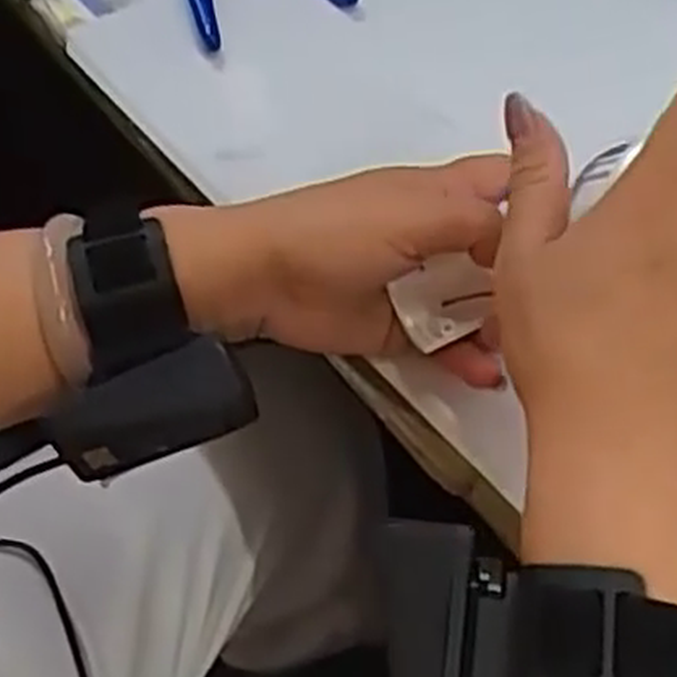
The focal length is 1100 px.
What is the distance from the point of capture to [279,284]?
395 millimetres

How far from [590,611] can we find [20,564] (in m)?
0.360

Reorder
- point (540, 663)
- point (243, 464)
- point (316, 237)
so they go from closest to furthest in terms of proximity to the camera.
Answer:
point (540, 663) → point (316, 237) → point (243, 464)

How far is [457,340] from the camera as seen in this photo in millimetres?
412

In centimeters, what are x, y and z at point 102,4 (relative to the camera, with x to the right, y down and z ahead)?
(-11.3, -16.0, 52.4)

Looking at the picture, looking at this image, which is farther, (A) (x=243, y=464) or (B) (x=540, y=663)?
(A) (x=243, y=464)

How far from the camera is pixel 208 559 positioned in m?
0.594

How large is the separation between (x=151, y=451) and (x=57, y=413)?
3.7 cm

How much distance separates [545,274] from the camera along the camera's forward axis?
0.336 m

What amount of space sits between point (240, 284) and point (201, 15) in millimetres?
178

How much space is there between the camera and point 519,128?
363mm

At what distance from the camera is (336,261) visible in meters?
0.381

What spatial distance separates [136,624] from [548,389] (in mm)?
338

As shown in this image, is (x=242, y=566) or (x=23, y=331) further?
(x=242, y=566)

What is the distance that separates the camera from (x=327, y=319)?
1.327ft

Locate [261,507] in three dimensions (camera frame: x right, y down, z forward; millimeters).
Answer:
(-46, 100, 657)

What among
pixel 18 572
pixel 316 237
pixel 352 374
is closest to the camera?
pixel 316 237

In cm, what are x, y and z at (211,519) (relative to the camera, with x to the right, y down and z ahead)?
(-6.7, 9.6, 58.8)

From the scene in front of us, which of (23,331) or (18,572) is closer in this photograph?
(23,331)

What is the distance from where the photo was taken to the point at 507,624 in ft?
1.007

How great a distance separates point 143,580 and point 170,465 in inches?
2.65

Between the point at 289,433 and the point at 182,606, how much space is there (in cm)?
11.2

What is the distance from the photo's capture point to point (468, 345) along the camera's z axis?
411 millimetres
